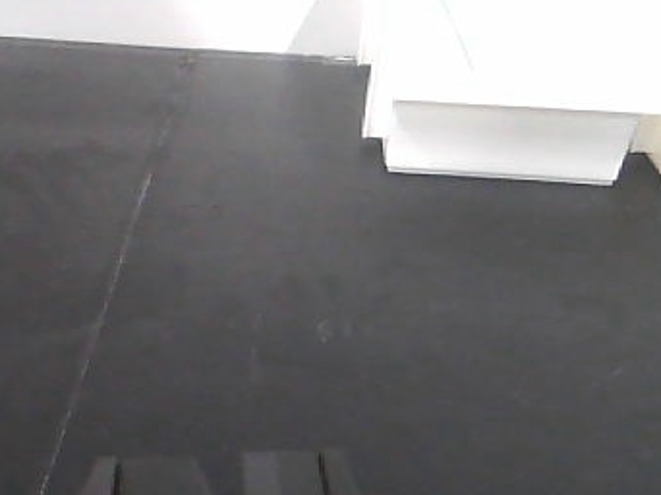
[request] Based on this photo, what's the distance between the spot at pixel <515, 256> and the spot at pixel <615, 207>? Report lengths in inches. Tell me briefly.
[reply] That's roughly 3.4 inches.
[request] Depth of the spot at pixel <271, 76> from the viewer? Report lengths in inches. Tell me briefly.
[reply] It's about 27.3 inches away.
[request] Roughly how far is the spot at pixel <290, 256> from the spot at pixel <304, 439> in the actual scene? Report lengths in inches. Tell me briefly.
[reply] Somewhere around 5.3 inches.
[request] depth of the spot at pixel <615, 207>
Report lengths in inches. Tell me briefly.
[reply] I'd say 21.5 inches.
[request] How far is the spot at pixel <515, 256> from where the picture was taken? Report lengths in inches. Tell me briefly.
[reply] Looks like 19.3 inches.
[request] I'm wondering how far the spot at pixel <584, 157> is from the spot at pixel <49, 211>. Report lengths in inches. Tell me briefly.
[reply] It's about 11.7 inches.
